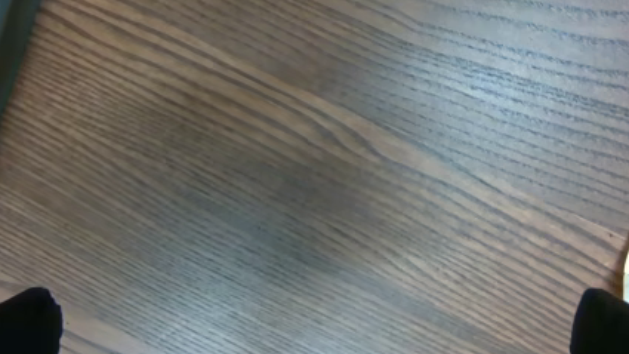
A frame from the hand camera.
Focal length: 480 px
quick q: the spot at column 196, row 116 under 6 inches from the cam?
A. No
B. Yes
A

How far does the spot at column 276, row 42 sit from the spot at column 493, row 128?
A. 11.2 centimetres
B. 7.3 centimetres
A

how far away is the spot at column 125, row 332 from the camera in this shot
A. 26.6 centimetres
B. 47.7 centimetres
A

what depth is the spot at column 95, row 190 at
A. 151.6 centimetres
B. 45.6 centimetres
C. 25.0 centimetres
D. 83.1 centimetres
C

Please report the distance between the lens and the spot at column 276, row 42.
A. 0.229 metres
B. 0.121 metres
A

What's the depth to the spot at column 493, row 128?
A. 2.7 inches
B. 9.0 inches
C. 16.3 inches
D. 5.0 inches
B

